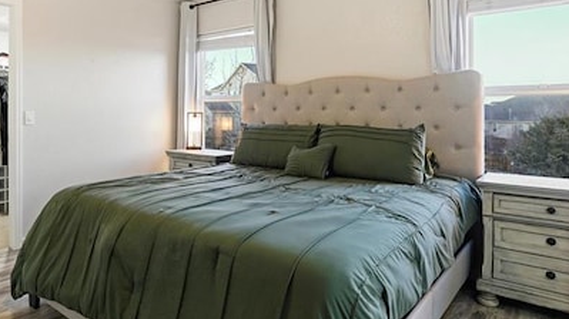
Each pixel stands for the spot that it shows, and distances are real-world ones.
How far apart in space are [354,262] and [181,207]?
0.83m

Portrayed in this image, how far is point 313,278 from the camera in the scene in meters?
1.26

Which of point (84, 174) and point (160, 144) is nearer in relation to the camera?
point (84, 174)

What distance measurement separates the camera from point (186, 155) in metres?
4.06

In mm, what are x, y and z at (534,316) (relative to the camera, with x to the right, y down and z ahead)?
(1421, 901, 2630)

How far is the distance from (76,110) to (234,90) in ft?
5.62

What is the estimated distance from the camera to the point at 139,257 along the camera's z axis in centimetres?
165

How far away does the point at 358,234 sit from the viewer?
61.7 inches

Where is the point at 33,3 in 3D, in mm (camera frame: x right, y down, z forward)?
(-2233, -1383, 3175)

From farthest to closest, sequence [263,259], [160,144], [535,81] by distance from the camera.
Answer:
1. [160,144]
2. [535,81]
3. [263,259]

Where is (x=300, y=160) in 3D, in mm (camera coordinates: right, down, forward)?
(97, -1, 2973)

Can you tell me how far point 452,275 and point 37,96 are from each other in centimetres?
346

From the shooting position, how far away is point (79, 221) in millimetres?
1979

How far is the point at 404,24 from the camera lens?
3.30 meters

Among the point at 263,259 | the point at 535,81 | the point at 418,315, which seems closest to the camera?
the point at 263,259

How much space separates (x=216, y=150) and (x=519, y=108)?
9.42 feet

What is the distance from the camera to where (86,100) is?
369 cm

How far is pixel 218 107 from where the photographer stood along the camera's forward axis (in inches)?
181

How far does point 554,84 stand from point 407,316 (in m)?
2.15

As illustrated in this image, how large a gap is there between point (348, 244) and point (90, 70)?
131 inches

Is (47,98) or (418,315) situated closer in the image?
(418,315)

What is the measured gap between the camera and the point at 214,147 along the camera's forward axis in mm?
4698

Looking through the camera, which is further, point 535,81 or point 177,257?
point 535,81
